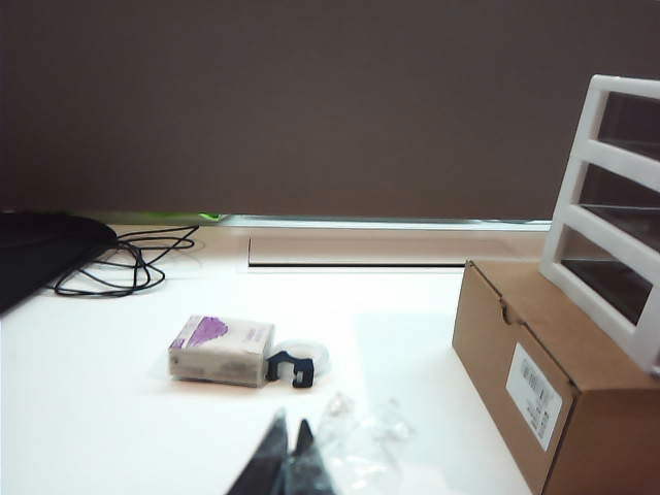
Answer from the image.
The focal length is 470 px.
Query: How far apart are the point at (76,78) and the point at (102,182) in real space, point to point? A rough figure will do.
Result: 132 millimeters
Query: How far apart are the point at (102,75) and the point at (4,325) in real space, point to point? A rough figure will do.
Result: 319 millimeters
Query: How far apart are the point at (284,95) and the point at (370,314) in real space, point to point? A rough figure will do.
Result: 313 millimeters
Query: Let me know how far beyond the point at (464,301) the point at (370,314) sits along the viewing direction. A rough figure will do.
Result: 74 millimeters
